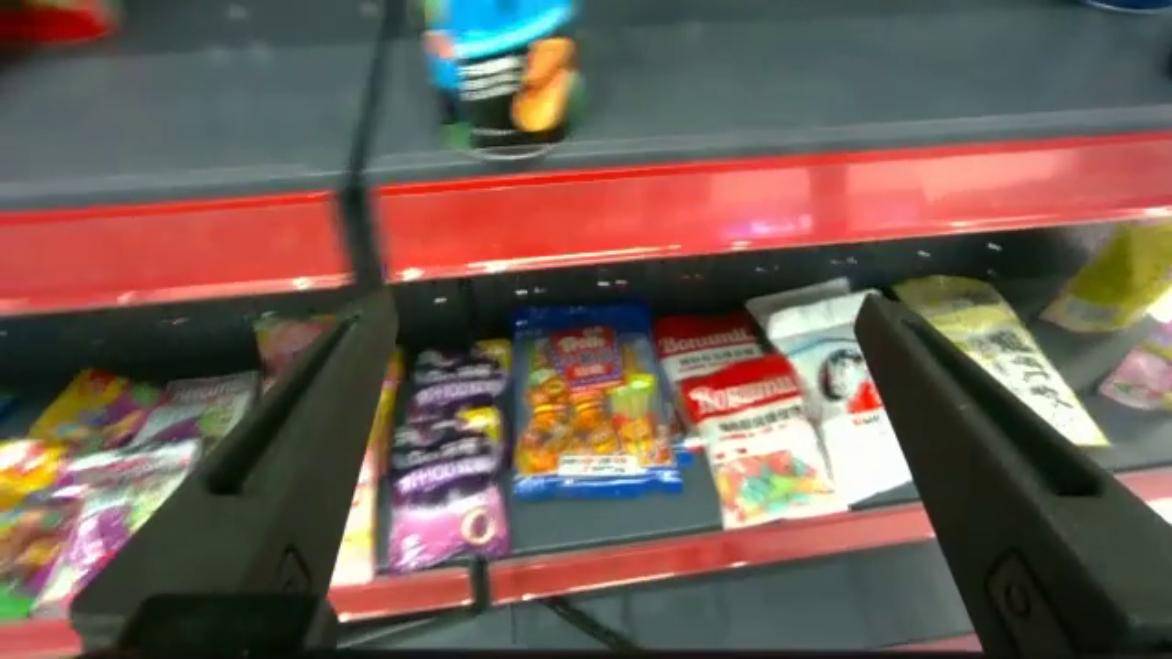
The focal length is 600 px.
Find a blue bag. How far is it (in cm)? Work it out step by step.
Location: (586, 396)
Edge pixels: (514, 403), (668, 398)
Span in pixels = sqrt((668 - 514)^2 + (403 - 398)^2) = 154 px
Physical span: about 15.9 cm
Depth = focal length * physical span / span in pixels = 600 * 15.9 / 154 = 61.9 cm
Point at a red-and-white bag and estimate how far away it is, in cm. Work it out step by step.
Location: (751, 412)
Edge pixels: (735, 365), (783, 516)
Span in pixels = sqrt((783 - 735)^2 + (516 - 365)^2) = 158 px
Physical span: about 15.9 cm
Depth = focal length * physical span / span in pixels = 600 * 15.9 / 158 = 60.4 cm
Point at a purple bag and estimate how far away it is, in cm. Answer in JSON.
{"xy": [449, 456], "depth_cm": 58.8}
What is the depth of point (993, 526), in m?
0.084
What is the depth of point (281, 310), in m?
0.662
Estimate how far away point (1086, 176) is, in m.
0.273
